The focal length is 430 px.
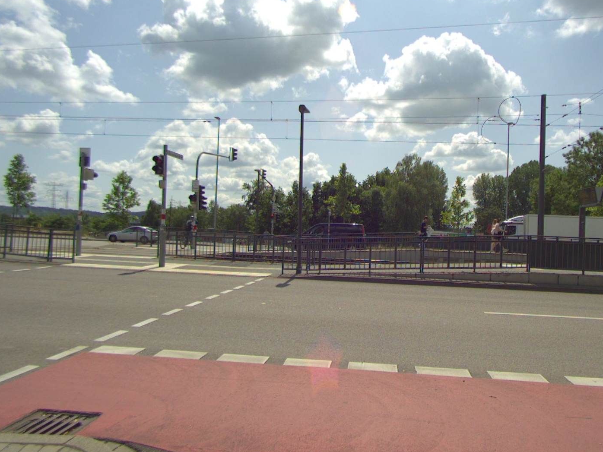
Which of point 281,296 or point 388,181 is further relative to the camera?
point 388,181

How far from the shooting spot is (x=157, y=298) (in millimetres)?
8094

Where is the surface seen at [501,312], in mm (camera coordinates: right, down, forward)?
(3518, 1465, 7140)

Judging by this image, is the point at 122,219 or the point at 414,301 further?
the point at 122,219

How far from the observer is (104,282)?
9563 millimetres

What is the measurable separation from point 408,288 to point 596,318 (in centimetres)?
385

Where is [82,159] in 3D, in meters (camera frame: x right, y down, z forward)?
(-7.63, -2.26, 15.87)

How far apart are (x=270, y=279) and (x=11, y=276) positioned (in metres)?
5.70

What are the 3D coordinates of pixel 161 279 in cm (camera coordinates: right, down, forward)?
(-319, 119, 1019)

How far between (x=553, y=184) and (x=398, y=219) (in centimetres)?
2309

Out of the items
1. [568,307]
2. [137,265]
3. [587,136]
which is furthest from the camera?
[587,136]

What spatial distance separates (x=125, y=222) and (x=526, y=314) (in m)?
45.7

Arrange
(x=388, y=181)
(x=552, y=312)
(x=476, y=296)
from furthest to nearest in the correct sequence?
(x=388, y=181) → (x=476, y=296) → (x=552, y=312)

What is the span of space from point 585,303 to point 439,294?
9.58ft

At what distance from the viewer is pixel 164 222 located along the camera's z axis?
42.8 ft

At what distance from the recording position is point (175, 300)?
7.88 m

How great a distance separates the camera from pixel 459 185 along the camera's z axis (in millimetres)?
41024

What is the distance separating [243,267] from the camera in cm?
1318

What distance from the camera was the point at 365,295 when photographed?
876 centimetres

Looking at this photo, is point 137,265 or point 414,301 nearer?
point 414,301

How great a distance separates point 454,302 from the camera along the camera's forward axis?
8092 millimetres

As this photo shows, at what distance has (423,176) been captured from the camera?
65293 millimetres

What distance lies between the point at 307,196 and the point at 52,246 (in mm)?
55961
